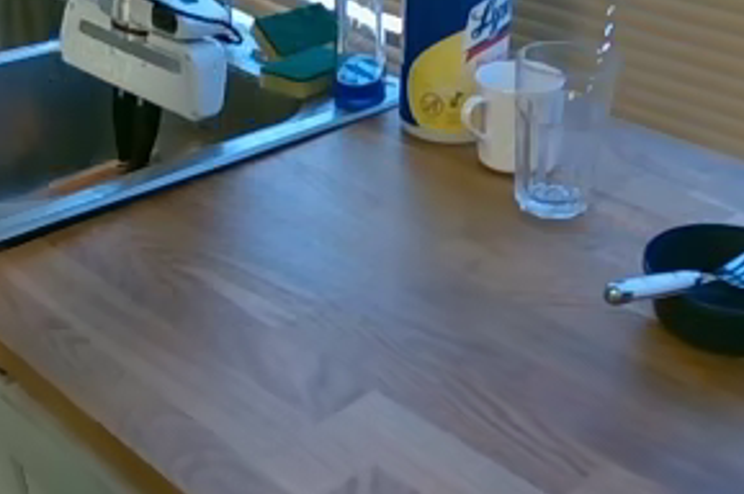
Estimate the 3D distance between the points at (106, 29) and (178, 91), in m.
0.109
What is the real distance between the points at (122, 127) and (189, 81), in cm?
12.9
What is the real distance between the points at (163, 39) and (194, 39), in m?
0.034
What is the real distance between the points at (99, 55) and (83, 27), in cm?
3.4
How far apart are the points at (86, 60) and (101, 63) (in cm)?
2.3
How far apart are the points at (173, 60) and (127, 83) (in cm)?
7.1
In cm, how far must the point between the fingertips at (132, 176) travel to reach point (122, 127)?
5.5
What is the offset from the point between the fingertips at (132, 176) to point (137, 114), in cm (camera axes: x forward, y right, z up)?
-4.9, 1.7, 5.6
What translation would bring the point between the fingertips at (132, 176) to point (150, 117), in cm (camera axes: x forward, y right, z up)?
-4.7, 3.0, 5.4
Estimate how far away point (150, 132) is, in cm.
102.8
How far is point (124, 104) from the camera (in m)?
1.018
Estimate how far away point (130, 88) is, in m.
0.997
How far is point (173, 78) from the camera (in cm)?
95.7
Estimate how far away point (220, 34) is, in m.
0.946
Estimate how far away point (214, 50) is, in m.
0.949
